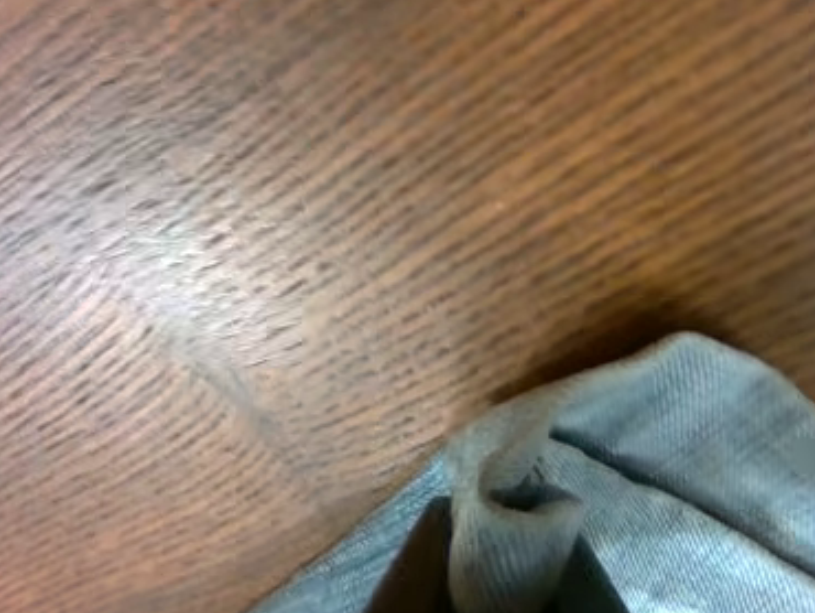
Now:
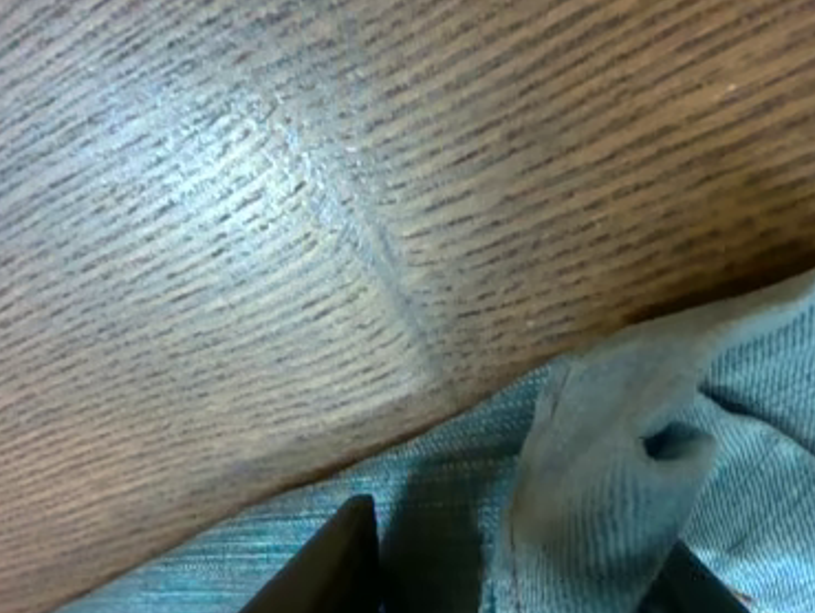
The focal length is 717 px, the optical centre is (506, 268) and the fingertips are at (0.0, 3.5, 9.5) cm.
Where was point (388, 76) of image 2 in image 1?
[209, 226]
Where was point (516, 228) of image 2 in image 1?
[346, 346]
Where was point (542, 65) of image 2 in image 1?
[338, 204]
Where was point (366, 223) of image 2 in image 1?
[213, 357]
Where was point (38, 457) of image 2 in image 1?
out of view
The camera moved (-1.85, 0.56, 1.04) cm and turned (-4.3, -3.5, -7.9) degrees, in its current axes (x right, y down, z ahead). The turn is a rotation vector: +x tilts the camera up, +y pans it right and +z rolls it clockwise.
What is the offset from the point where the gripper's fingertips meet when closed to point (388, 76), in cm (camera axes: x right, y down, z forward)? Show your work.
Match in image 1: (209, 226)
Lens distortion: small
Without the rotation = (209, 226) rotated by (4.3, 3.5, 7.9) degrees = (269, 136)
Disparity in x = 269 − 388 = -119 px
Pixels from centre = 269 − 506 = -237 px
Depth = (focal length × move right − pixels from centre × move ahead) / disparity = (717 × (-1.85) − (-237) × 1.04) / (-119) = (-1326.45 − (-246.48)) / (-119) = -1079.97 / (-119) = 9.1 cm
Right of the camera = (x − centre x) × depth / focal length = (388 − 506) × 9.1 / 717 = -1.5 cm
Down from the camera = (y − centre y) × depth / focal length = (76 − 268) × 9.1 / 717 = -2.4 cm
From the fingertips = (right, down, depth) − fingertips = (-1.5, -2.4, 9.1) − (0.0, 3.5, 9.5) = (-1.5, -5.9, -0.4) cm
Between the fingers? no
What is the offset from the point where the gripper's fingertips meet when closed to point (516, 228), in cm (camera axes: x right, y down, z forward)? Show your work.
Match in image 1: (346, 346)
Lens distortion: small
Without the rotation = (346, 346) rotated by (4.3, 3.5, 7.9) degrees = (387, 272)
Disparity in x = 387 − 516 = -129 px
Pixels from centre = 387 − 506 = -119 px
Depth = (focal length × move right − pixels from centre × move ahead) / disparity = (717 × (-1.85) − (-119) × 1.04) / (-129) = (-1326.45 − (-123.76)) / (-129) = -1202.69 / (-129) = 9.3 cm
Right of the camera = (x − centre x) × depth / focal length = (516 − 506) × 9.3 / 717 = 0.1 cm
Down from the camera = (y − centre y) × depth / focal length = (228 − 268) × 9.3 / 717 = -0.5 cm
From the fingertips = (right, down, depth) − fingertips = (0.1, -0.5, 9.3) − (0.0, 3.5, 9.5) = (0.1, -4.0, -0.2) cm
Between the fingers? no
